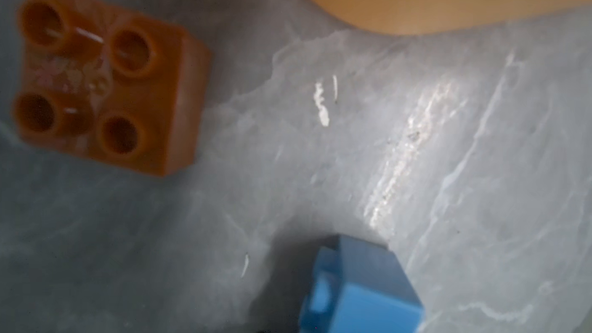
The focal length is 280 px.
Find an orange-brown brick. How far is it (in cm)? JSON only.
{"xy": [115, 69], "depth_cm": 6.1}
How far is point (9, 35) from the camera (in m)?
0.074
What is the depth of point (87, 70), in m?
0.061
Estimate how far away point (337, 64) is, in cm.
8.2
